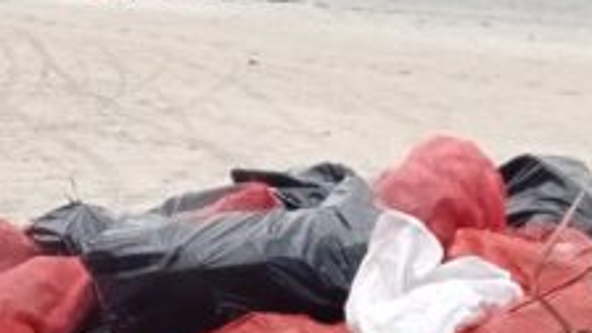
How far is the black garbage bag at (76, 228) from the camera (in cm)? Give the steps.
Edges: (26, 225), (113, 225)
True span: about 26.4 cm
Apparent span = 113 - 26 = 87 px
Focal length: about 1480 px
Distance from the camera = focal length * true span / apparent span = 1480 * 26.4 / 87 = 449.1 cm
